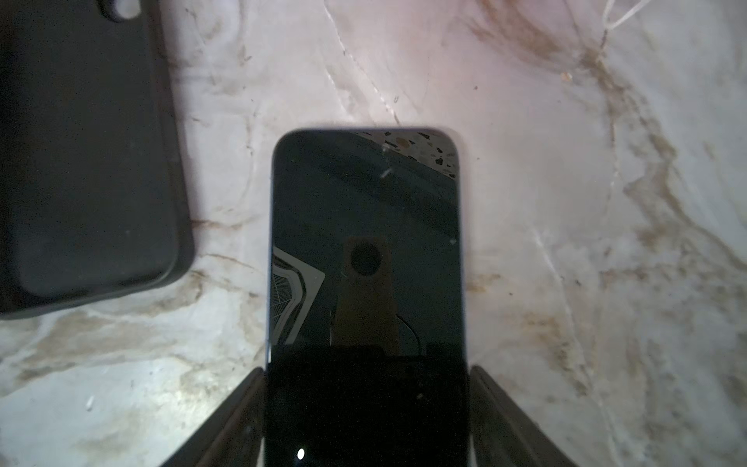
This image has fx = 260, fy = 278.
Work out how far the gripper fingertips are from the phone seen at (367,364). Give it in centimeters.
0.8 cm
